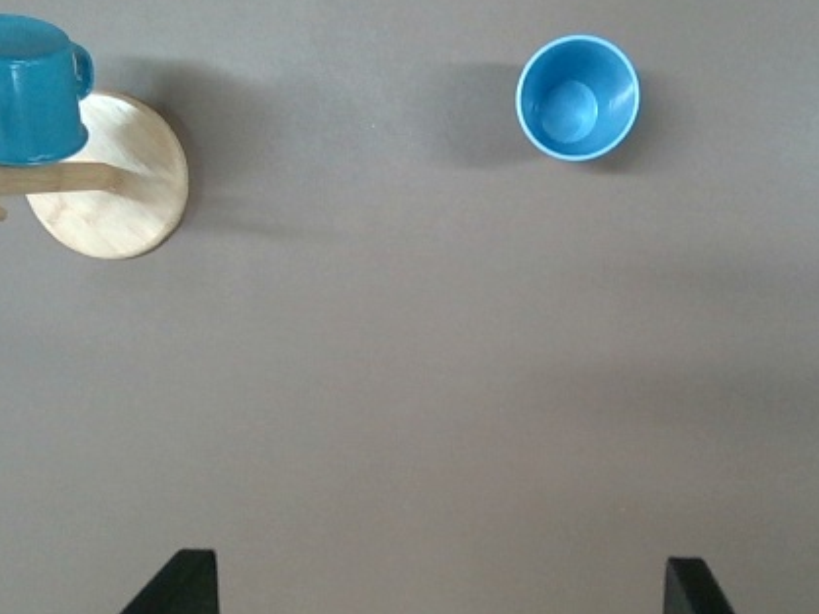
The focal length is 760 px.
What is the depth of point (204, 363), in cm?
62.9
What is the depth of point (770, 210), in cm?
59.1
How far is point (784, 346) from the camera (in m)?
0.610
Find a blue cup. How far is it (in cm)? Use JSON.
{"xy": [20, 77], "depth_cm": 44.1}
